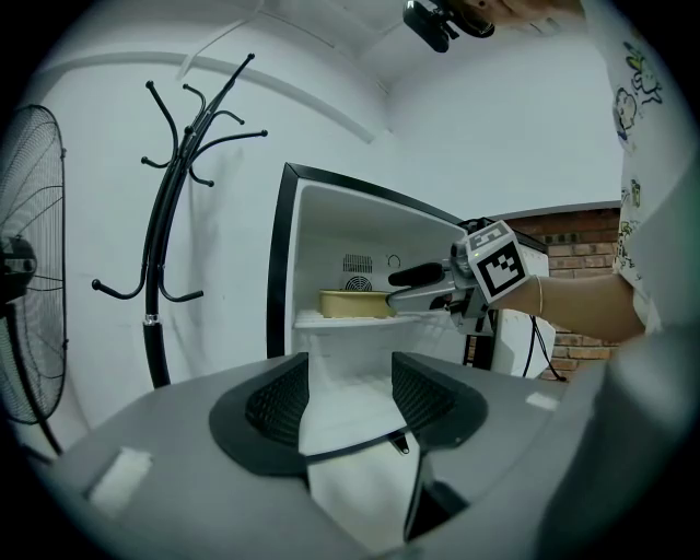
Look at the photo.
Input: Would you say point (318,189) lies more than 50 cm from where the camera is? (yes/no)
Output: No.
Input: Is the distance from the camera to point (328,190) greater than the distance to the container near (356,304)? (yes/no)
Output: No.
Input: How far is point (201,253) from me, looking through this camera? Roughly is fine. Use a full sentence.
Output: Point (201,253) appears at a camera distance of 45 cm.
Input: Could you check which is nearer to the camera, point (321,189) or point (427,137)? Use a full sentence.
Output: Checking point (321,189) against point (427,137), the one with less depth is point (321,189).
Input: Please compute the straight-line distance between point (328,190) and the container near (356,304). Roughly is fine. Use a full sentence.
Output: The direct distance between point (328,190) and the container near (356,304) works out to 19 cm.
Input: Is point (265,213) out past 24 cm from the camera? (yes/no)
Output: Yes.
